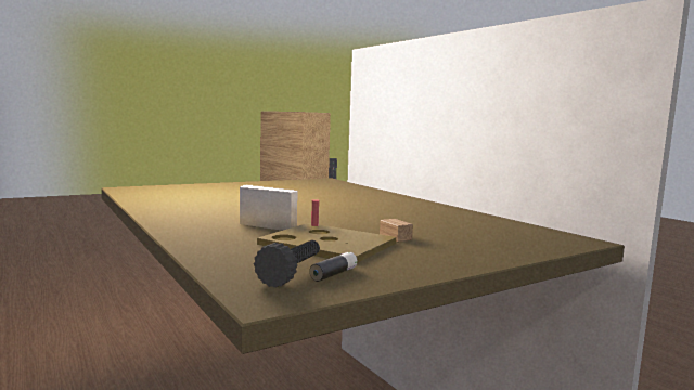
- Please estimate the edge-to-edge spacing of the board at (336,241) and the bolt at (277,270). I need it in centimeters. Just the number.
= 4
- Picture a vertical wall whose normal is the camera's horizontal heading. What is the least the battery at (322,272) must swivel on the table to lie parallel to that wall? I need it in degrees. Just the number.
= 55
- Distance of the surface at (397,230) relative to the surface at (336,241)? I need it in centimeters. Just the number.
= 11
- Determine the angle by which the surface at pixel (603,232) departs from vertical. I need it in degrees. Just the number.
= 0
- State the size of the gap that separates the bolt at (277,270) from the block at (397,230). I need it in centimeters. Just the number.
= 18
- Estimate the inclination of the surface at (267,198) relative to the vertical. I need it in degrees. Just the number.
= 0
